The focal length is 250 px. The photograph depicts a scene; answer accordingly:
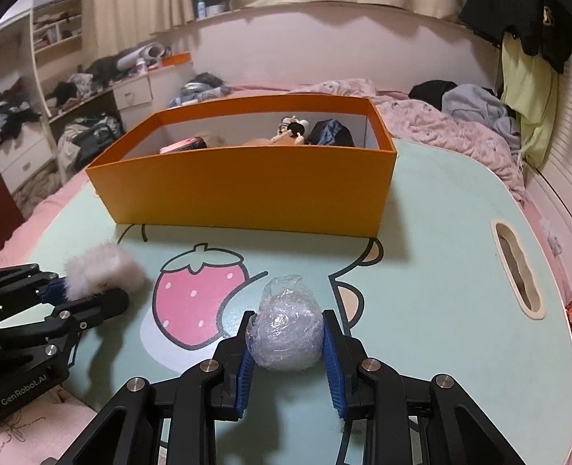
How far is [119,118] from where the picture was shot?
1.332m

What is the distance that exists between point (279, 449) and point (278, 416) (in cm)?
1.7

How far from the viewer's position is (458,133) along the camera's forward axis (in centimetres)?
73.2

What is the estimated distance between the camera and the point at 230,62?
1276mm

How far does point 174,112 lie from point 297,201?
208 mm

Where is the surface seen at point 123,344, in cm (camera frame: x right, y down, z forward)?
(-10.2, 6.7, 11.8)

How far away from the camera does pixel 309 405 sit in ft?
0.309

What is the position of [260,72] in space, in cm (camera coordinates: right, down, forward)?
(-15.5, -98.3, 127.7)

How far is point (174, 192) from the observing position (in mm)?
162

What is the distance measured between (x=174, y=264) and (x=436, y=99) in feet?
4.112

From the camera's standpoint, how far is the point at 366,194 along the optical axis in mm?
137

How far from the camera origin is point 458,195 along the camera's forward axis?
0.202 m

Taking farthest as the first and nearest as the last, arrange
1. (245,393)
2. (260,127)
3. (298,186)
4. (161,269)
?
(260,127), (161,269), (298,186), (245,393)

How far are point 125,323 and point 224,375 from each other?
0.338ft

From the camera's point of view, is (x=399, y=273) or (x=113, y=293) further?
(x=399, y=273)

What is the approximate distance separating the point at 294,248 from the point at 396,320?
0.265 feet

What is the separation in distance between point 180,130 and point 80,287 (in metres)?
0.215

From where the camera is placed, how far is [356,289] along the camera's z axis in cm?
13.9

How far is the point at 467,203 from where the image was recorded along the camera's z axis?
19.3cm

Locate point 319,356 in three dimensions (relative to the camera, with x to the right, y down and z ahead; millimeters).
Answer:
(14, 53, 96)

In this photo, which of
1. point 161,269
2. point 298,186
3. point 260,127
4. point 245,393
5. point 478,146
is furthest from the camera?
point 478,146

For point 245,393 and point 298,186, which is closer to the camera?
point 245,393

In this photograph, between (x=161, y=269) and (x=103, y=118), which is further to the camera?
(x=103, y=118)
